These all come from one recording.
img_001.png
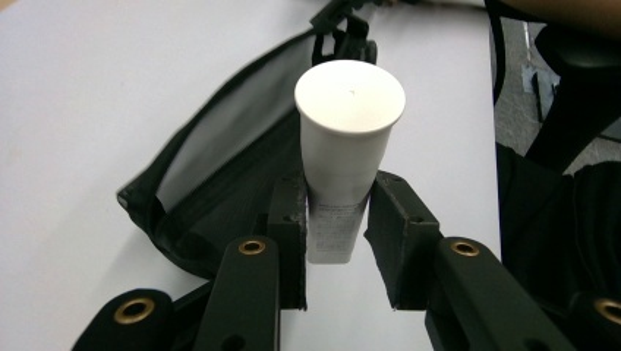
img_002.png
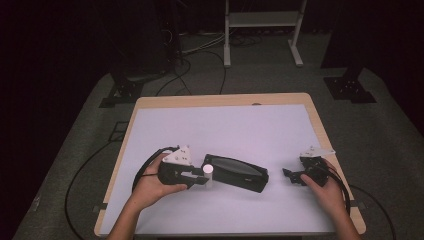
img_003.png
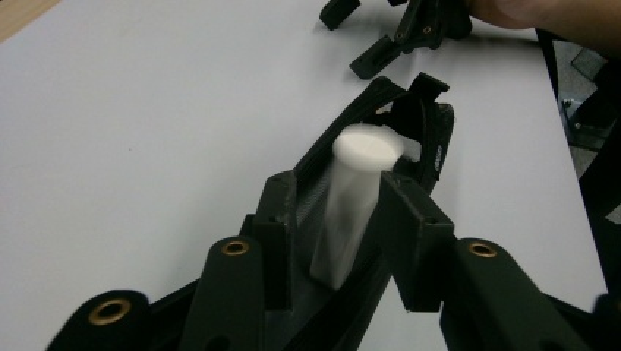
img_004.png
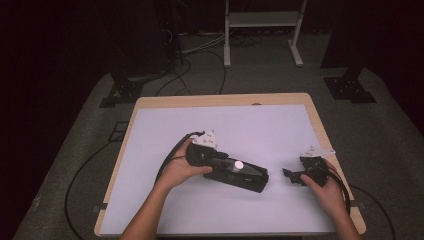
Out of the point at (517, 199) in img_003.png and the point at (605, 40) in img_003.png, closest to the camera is the point at (517, 199) in img_003.png.
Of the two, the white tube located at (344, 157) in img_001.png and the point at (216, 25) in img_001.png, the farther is the point at (216, 25) in img_001.png.
